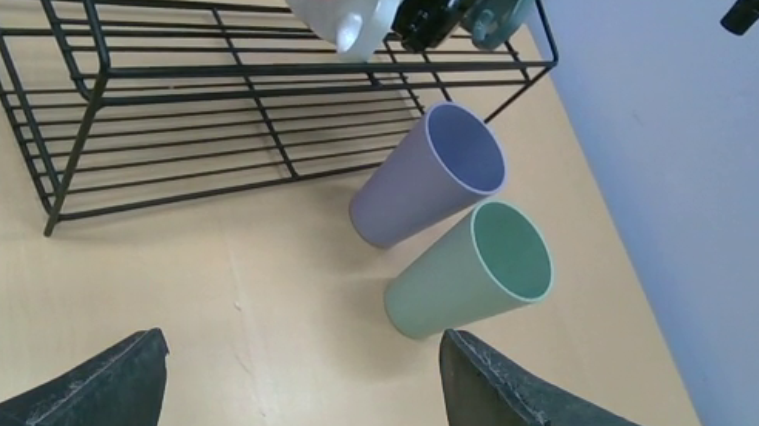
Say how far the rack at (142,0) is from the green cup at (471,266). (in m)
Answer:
0.358 m.
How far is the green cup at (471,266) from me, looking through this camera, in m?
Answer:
0.440 m.
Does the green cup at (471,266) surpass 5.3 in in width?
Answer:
No.
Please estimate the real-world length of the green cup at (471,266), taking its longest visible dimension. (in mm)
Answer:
137 mm.
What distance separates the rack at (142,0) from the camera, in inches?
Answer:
20.3 in.
